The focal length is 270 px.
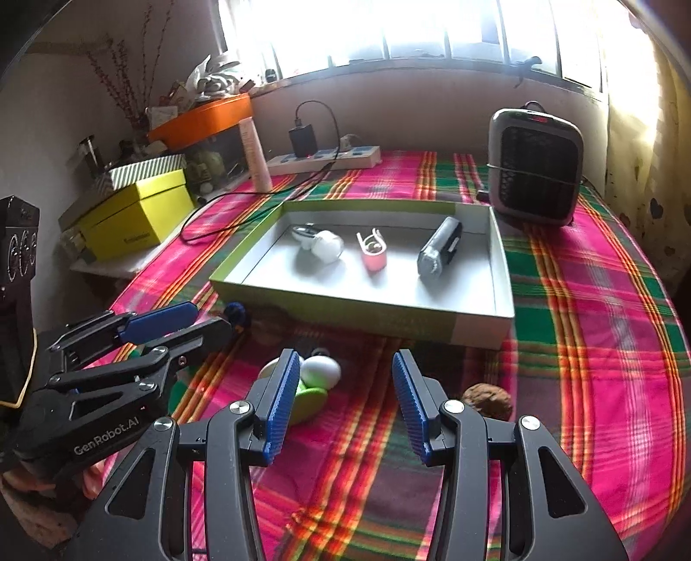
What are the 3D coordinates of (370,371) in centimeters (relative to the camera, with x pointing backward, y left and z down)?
(-16.9, -1.8, 5.5)

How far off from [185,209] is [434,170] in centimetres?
49.7

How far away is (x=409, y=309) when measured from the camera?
15.7 cm

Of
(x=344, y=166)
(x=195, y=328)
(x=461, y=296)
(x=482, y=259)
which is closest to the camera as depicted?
(x=195, y=328)

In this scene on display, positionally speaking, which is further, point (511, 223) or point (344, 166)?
point (344, 166)

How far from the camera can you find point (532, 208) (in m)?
0.237

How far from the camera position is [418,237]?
0.265 meters

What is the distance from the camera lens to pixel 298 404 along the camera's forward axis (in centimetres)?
14.0

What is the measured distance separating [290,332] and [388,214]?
0.163 metres

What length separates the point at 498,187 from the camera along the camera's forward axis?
0.252 metres

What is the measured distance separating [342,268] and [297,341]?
85 millimetres

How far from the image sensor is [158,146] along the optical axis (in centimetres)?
47.3

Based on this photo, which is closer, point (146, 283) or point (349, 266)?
point (349, 266)

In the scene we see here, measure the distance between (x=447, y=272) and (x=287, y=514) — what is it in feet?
0.717

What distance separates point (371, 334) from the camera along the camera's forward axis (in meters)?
0.191

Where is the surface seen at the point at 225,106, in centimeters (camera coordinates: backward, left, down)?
(-45.5, 26.7, -41.5)

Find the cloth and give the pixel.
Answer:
(605, 323)

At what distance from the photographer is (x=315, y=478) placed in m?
0.122
